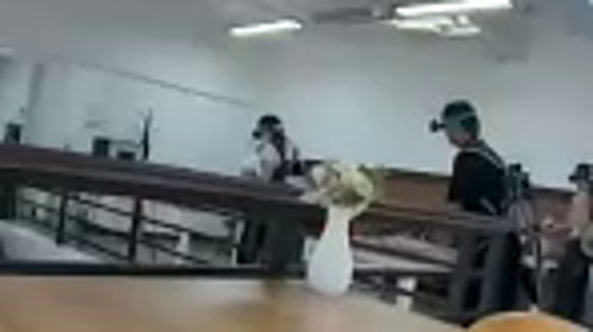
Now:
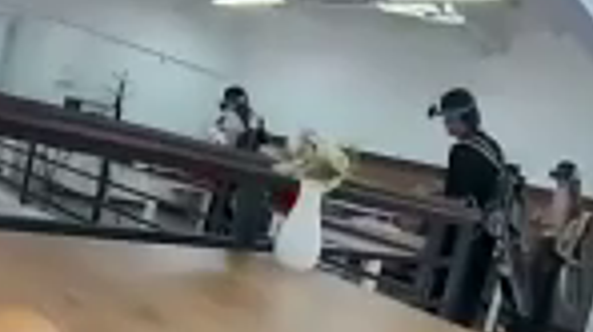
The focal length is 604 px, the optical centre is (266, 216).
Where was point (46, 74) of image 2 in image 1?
[73, 115]
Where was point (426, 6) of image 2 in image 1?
[441, 19]
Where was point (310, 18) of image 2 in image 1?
[329, 40]
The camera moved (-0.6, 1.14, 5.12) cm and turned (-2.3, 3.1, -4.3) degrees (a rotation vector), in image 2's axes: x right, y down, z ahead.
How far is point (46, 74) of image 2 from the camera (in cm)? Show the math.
Match in image 1: (73, 115)
Lens distortion: too large to triangulate
Estimated depth: about 625.1 cm
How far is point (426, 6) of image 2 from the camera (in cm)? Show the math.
Match in image 1: (441, 19)
Lens distortion: too large to triangulate
Estimated depth: about 533.4 cm
